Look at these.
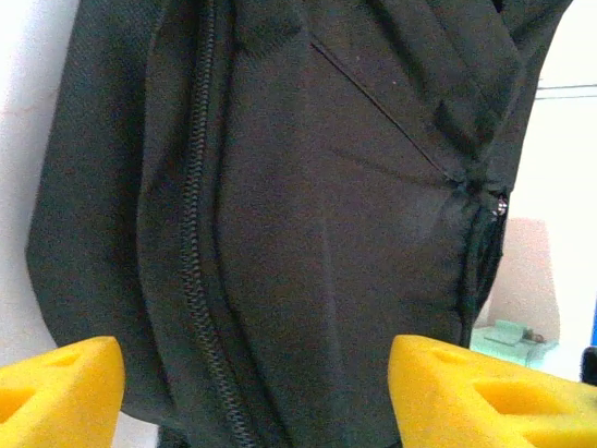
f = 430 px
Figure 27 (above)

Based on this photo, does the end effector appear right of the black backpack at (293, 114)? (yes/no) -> no
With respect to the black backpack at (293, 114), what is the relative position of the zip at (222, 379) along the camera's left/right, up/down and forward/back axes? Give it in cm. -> left by 2.1 centimetres, down by 7.6 centimetres, back by 1.6 centimetres
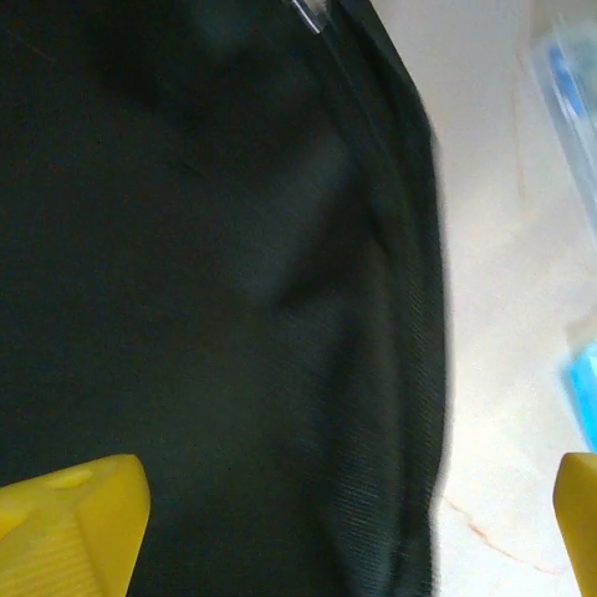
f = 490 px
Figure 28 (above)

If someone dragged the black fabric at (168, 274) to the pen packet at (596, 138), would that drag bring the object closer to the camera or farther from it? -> farther
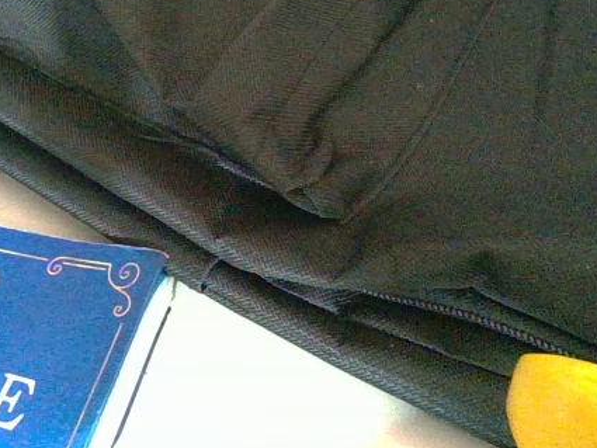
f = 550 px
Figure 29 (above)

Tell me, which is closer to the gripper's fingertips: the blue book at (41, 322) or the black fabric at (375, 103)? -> the blue book
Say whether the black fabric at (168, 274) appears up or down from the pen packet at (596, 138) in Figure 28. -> down
